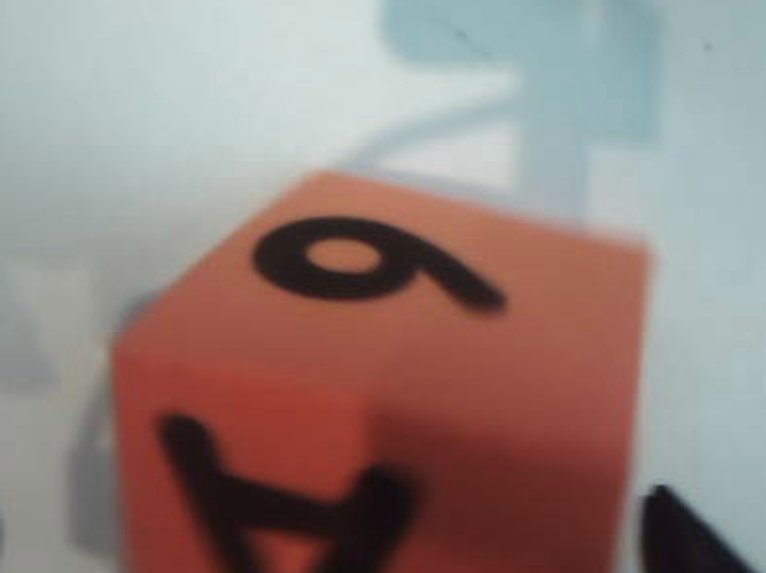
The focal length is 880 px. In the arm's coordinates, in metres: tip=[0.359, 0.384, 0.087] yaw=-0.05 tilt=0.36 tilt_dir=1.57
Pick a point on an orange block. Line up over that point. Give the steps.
Orange block: pixel (494, 521)
Going straight down, the gripper lands at: (317, 517)
Offset right in the picture: about 0.018 m
Offset up in the picture: about 0.007 m
Picture right, in the arm's axes = (cos(yaw), sin(yaw)) = (cos(-0.05), sin(-0.05)) = (0.999, -0.050)
Picture up, in the arm's axes = (-sin(yaw), cos(yaw)) = (0.050, 0.999)
Move = offset right * picture right + offset up * picture up = 0.018 * (0.999, -0.050) + 0.007 * (0.050, 0.999) = (0.018, 0.006) m
Goal = tip + move = (0.359, 0.384) + (0.018, 0.006) = (0.377, 0.390) m
Length of the move = sqrt(0.018^2 + 0.006^2) = 0.019 m
Lined up already (within 0.02 m)? 0.019 < 0.02, so yes
